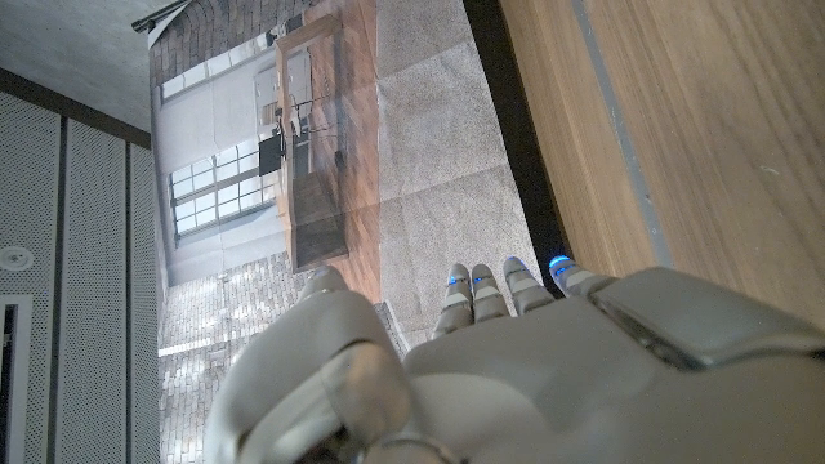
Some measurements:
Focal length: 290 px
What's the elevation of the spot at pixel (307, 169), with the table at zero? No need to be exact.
Its height is 43 cm.
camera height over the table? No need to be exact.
The camera is at 14 cm.
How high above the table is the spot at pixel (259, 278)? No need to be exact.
Its height is 57 cm.
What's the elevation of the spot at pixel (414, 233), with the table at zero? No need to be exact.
It's 24 cm up.
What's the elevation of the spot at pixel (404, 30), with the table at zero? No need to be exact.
It's 19 cm up.
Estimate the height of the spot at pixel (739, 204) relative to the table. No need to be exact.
It's 0 cm up.
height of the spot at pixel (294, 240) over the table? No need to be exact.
It's 48 cm up.
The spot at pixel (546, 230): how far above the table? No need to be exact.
Its height is 3 cm.
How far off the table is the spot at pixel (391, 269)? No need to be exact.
Its height is 29 cm.
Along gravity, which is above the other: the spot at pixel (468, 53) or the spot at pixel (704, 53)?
It's the spot at pixel (468, 53).
